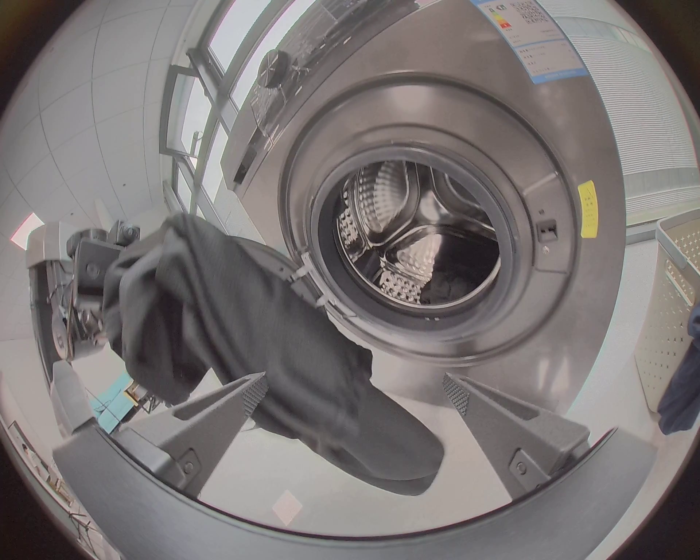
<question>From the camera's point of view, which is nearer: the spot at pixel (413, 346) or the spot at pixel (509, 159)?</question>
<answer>the spot at pixel (509, 159)</answer>
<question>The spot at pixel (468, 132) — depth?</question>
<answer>approx. 131 mm</answer>
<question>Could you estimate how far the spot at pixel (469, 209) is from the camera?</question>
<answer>approx. 398 mm</answer>
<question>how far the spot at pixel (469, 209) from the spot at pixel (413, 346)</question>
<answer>approx. 348 mm</answer>
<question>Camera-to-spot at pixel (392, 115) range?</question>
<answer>approx. 157 mm</answer>
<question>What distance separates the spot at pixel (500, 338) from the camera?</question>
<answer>approx. 229 mm</answer>
